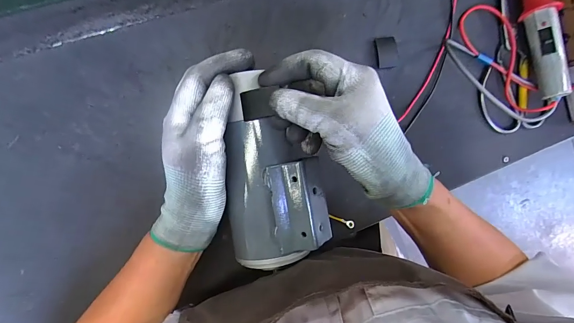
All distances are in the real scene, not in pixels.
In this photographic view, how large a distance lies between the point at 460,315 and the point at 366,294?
5.8 cm

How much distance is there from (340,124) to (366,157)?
0.106 ft

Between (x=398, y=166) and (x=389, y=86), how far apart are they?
192 mm

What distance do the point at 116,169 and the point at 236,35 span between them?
19.5 centimetres

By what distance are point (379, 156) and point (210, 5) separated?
0.256m

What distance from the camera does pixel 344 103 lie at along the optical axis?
241 millimetres

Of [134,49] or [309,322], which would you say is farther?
[134,49]

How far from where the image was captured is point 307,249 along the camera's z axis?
0.287 m

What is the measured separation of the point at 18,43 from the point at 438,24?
1.551ft

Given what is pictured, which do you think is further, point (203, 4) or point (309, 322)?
point (203, 4)

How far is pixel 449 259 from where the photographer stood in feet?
0.989

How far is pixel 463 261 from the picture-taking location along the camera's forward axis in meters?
0.292

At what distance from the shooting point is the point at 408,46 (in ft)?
1.330

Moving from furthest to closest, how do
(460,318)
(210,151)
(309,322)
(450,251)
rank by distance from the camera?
(450,251) → (210,151) → (309,322) → (460,318)

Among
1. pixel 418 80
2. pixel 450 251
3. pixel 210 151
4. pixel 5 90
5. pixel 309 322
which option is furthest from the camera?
pixel 418 80

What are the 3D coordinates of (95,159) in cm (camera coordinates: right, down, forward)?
(-20.1, -0.2, 34.4)

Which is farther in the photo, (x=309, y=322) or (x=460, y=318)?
(x=309, y=322)

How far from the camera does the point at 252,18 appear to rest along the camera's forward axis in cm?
36.6

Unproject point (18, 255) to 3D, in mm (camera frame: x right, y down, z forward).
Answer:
(-271, 94, 329)

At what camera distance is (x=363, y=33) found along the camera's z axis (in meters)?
0.392

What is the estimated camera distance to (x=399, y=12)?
1.321 ft

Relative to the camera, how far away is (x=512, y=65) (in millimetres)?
411

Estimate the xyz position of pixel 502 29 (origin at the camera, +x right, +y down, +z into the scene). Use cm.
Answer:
(28.3, -17.3, 42.1)
